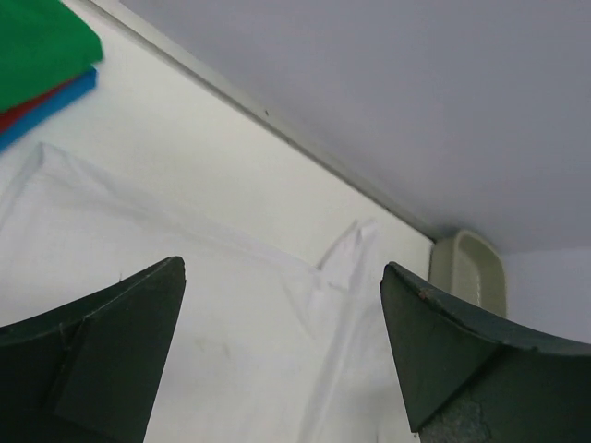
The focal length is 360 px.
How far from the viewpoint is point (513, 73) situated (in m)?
0.38

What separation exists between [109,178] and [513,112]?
0.46 m

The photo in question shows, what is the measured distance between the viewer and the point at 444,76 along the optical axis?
0.41 meters

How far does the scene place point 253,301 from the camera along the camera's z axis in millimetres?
444

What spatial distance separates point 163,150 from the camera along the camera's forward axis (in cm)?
39.7

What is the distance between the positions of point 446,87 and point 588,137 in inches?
7.78

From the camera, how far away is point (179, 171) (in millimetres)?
405

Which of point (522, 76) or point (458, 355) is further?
point (522, 76)

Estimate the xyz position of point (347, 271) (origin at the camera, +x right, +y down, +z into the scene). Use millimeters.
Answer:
(84, 72, 568)

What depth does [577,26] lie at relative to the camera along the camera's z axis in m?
0.32

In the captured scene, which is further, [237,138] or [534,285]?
[534,285]

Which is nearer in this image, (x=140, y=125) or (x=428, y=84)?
(x=140, y=125)

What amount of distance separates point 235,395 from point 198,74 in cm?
38.3

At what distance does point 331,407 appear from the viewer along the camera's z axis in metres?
0.50

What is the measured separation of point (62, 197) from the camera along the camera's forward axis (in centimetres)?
32.5

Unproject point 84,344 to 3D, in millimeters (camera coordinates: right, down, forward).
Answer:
(-47, 27, 80)

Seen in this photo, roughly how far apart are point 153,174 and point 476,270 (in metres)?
0.78

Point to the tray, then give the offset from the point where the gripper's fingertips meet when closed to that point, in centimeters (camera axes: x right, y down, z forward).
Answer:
(476,268), offset (44.3, 8.5, 71.7)
